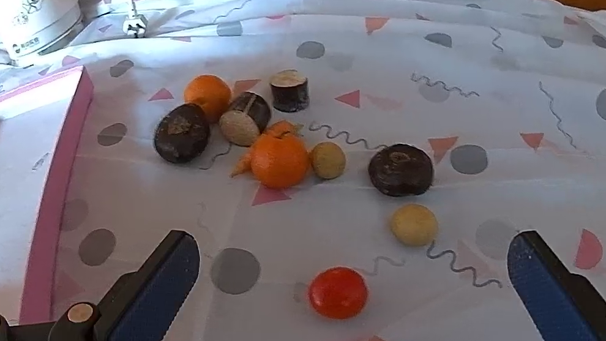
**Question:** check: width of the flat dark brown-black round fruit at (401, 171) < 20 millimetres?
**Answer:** nope

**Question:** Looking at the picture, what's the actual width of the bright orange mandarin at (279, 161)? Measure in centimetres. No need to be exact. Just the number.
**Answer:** 4

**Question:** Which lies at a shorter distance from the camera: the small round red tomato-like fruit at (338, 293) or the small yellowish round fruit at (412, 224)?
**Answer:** small round red tomato-like fruit

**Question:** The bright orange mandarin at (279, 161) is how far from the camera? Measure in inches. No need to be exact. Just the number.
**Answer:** 10

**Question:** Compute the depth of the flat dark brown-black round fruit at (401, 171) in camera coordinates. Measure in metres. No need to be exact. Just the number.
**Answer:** 0.25

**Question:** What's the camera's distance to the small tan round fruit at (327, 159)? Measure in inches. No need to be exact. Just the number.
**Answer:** 10

